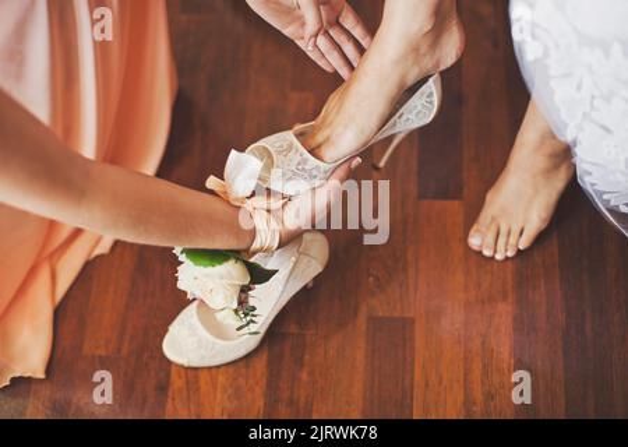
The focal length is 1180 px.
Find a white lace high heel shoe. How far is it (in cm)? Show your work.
Location: (314, 171)
Opposite edges: (260, 175), (440, 101)
Apparent size = sqrt((440 - 260)^2 + (175 - 101)^2) = 195 px
Real size: about 21.0 cm
Distance = focal length * real size / apparent size = 1180 * 21.0 / 195 = 127.1 cm
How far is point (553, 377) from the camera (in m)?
1.33
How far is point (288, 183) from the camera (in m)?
1.27
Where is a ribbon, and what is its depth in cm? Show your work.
Location: (243, 199)
Opposite edges: (229, 154), (275, 249)
Apparent size = sqrt((275 - 229)^2 + (249 - 154)^2) = 106 px
Real size: about 10.8 cm
Distance = focal length * real size / apparent size = 1180 * 10.8 / 106 = 120.2 cm
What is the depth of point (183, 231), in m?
1.12
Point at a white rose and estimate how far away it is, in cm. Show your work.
Location: (214, 282)
Opposite edges: (177, 280), (246, 284)
Apparent size = sqrt((246 - 177)^2 + (284 - 280)^2) = 69 px
Real size: about 6.7 cm
Distance = focal length * real size / apparent size = 1180 * 6.7 / 69 = 114.6 cm
